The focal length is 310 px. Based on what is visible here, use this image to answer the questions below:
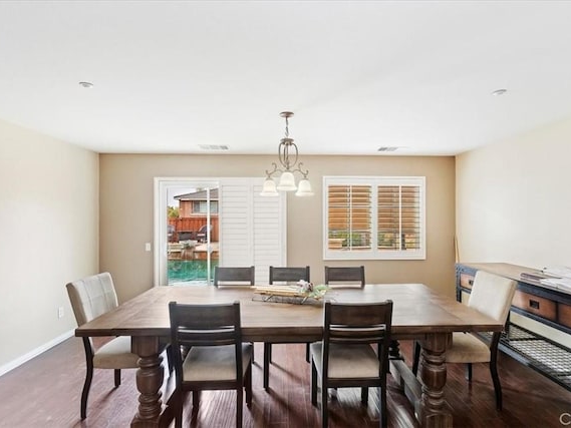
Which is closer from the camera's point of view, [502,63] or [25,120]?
[502,63]

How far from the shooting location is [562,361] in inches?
99.6

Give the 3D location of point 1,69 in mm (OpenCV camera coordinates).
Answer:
(-1817, -927, 2070)

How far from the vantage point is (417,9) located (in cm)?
143

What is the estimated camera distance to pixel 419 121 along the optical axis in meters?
3.11

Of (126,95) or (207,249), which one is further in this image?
(207,249)

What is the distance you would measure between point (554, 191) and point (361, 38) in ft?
9.04

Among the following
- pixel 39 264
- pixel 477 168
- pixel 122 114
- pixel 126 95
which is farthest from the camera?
pixel 477 168

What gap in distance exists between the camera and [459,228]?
470 cm

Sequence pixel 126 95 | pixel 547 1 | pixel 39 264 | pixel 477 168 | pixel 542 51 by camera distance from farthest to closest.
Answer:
pixel 477 168
pixel 39 264
pixel 126 95
pixel 542 51
pixel 547 1

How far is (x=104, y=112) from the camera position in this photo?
2889 mm

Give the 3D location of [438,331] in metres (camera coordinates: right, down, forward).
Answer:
(0.98, 0.75, 1.98)

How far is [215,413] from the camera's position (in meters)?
2.45

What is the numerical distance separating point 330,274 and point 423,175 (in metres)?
2.55

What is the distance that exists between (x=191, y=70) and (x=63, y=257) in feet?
10.5

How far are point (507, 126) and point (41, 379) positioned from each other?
5.23 m

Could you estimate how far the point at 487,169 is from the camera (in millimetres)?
4082

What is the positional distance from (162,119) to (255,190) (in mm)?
1904

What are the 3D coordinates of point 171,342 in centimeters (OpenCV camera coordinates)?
(-74, 83, 206)

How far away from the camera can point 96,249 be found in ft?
15.2

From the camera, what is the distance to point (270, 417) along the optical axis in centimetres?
238

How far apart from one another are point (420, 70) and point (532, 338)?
2.72 m

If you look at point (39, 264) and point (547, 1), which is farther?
point (39, 264)
